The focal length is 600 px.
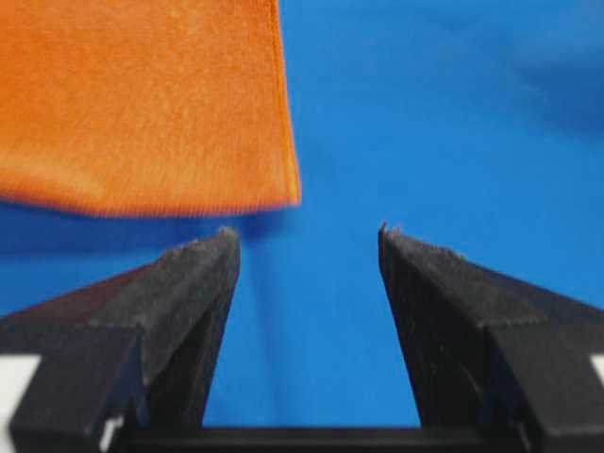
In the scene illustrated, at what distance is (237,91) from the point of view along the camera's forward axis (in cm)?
26.8

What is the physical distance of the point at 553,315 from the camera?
8.6cm

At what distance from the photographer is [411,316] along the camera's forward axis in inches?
5.07

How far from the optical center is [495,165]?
28.3 cm

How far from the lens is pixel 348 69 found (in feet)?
0.930

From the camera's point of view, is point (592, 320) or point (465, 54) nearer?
point (592, 320)

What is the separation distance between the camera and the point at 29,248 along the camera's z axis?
0.806 feet

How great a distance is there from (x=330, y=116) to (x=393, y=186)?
4.3 centimetres

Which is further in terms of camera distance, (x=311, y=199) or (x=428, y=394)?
(x=311, y=199)

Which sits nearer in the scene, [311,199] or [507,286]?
[507,286]

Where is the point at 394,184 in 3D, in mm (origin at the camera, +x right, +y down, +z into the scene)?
(47, -17, 274)

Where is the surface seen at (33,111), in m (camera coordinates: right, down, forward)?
(-0.109, -0.047, 0.253)

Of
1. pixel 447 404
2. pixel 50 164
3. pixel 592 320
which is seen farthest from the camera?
pixel 50 164

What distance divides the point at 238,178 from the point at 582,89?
7.12 inches

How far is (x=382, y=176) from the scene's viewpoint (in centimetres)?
27.4

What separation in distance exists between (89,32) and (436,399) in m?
0.221

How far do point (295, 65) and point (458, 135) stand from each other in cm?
8.3

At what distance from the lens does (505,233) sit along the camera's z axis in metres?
0.276

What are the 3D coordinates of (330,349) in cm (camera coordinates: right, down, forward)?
(1.7, 5.3, 25.2)

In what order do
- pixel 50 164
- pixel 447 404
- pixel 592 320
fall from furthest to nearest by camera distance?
1. pixel 50 164
2. pixel 447 404
3. pixel 592 320

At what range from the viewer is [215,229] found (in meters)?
0.258

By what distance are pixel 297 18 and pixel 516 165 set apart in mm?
126

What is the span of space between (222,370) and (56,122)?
125mm
